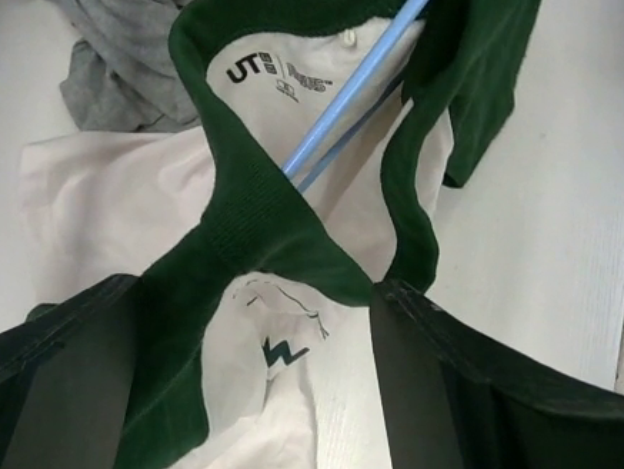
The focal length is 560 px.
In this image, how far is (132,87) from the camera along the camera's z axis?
0.455m

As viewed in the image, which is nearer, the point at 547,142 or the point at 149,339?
the point at 149,339

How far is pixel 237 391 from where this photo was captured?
385mm

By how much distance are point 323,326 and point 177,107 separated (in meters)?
0.205

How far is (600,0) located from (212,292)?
20.86 inches

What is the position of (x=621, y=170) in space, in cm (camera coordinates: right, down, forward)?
(26.8, -5.5, 49.7)

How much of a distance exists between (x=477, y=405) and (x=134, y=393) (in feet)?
0.341

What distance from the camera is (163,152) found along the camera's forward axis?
0.451 metres

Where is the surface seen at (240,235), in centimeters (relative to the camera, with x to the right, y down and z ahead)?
(-1.9, 0.0, 14.3)

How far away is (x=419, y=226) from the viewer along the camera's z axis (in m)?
0.221

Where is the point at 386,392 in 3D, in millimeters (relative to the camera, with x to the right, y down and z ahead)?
(17, 37, 135)

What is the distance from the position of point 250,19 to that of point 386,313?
10.4 centimetres

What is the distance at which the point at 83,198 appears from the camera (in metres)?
0.448

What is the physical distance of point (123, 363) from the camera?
0.131 m

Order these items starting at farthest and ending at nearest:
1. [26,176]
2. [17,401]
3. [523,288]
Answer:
[523,288], [26,176], [17,401]

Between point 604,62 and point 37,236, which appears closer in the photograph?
point 37,236

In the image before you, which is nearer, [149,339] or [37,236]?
[149,339]

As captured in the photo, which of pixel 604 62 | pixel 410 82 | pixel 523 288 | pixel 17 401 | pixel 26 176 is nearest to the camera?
pixel 17 401

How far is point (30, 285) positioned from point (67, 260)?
3.5 centimetres

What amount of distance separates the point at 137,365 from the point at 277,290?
0.250 m

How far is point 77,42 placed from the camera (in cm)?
46.0

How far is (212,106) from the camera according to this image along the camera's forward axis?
153mm

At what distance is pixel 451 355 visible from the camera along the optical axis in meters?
0.093
